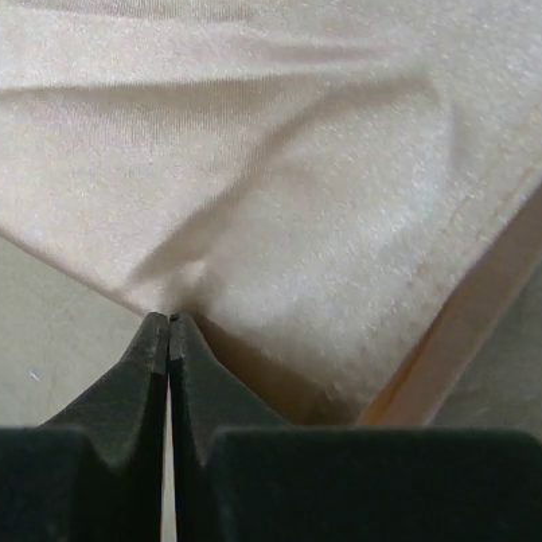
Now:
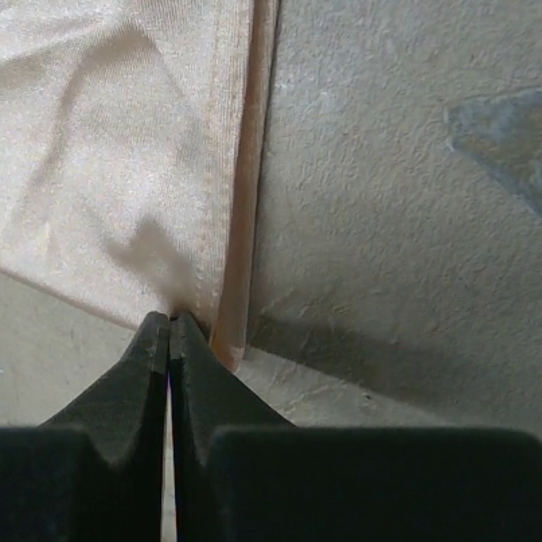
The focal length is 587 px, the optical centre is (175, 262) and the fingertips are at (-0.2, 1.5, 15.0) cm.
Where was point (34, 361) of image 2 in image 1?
[84, 378]
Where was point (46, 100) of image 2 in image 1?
[247, 133]
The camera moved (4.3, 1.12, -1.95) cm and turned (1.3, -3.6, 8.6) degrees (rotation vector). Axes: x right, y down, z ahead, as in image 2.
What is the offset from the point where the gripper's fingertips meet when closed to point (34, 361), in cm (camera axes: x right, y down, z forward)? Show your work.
Match in image 1: (84, 378)
Lens distortion: small
With the camera's turn undone = (84, 378) rotated by (-1.3, 3.6, -8.6) degrees = (140, 401)
Disparity in x = 140 − 34 = 106 px
Pixels from centre = 140 − 175 = -35 px
Depth = (focal length × move right − pixels from centre × move ahead) / disparity = (587 × 4.3 − (-35) × (-1.95)) / 106 = (2524.1 − 68.25) / 106 = 2455.85 / 106 = 23.2 cm
Right of the camera = (x − centre x) × depth / focal length = (34 − 175) × 23.2 / 587 = -5.6 cm
Down from the camera = (y − centre y) × depth / focal length = (361 − 262) × 23.2 / 587 = 3.9 cm
Offset = (right, down, depth) − fingertips = (-5.6, 3.9, 23.2) − (-0.2, 1.5, 15.0) = (-5.4, 2.4, 8.2) cm
Between the fingers? no
